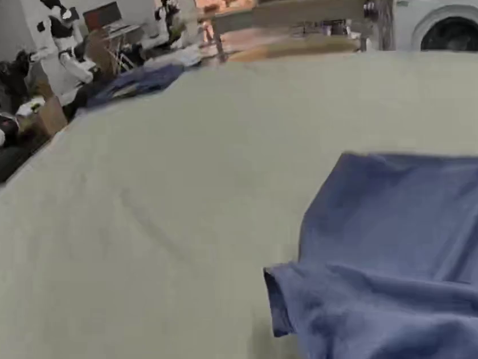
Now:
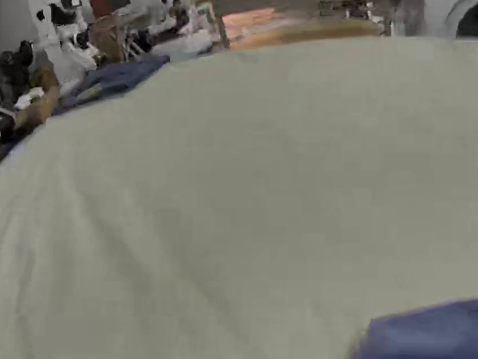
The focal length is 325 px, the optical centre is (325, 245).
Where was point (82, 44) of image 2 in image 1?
[79, 57]
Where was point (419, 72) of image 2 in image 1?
[378, 76]
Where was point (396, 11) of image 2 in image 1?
[372, 27]
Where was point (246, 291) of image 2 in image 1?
[282, 169]
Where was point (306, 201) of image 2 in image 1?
[309, 137]
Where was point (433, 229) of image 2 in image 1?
[376, 145]
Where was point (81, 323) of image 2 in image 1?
[182, 193]
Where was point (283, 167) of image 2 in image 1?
[294, 125]
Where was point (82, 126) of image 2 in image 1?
[129, 112]
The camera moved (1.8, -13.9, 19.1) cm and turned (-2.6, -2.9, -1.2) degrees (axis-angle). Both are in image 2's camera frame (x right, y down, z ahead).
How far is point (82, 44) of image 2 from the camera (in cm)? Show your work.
In image 1: (79, 57)
Lens distortion: too large to triangulate
Estimated depth: about 223.5 cm
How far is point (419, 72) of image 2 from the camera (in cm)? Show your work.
In image 1: (378, 76)
Lens distortion: too large to triangulate
Estimated depth: about 43.8 cm
